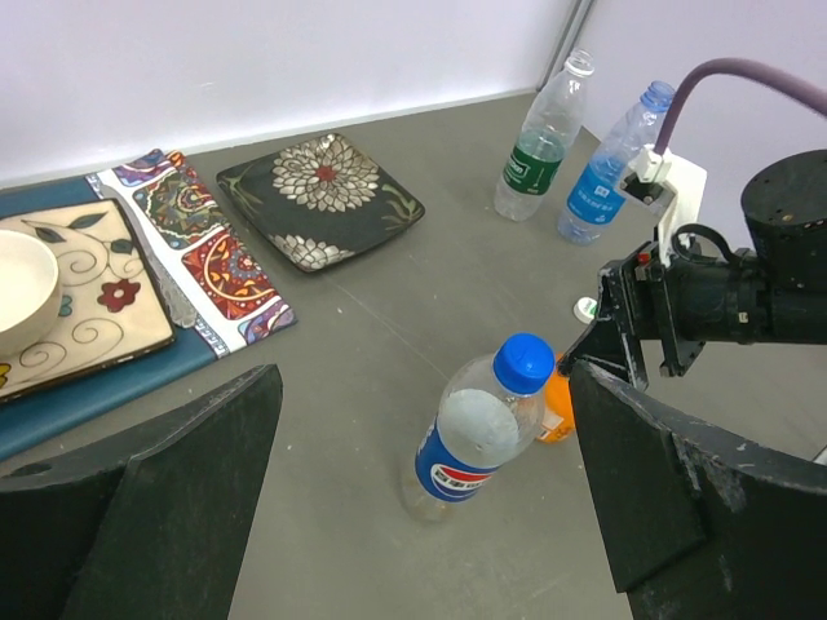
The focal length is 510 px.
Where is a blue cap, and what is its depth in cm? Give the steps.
Location: (523, 361)
Opposite edges: (507, 389), (540, 338)
Size in pixels = √((540 - 507)² + (389 - 338)²) = 61 px
True size ≈ 3.3 cm
Distance from the camera = focal length × true size / size in pixels = 510 × 3.3 / 61 = 27.6 cm
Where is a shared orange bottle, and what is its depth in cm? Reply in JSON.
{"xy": [558, 420], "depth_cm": 46.3}
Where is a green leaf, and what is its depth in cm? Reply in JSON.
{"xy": [87, 220], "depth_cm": 53.1}
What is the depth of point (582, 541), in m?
0.453
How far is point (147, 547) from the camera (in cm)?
8.0
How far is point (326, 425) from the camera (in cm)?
46.9
